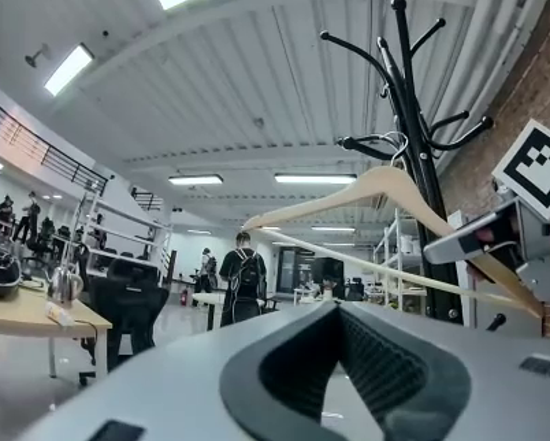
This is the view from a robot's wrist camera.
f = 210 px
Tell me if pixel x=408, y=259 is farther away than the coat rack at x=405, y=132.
yep

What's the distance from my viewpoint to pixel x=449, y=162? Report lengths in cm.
about 178.7 cm

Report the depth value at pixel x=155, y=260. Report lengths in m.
about 4.918 m

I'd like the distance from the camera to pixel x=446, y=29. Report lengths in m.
about 0.807 m

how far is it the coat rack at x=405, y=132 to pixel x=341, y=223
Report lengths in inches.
about 156.1 in

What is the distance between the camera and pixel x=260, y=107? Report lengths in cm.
about 220.8 cm

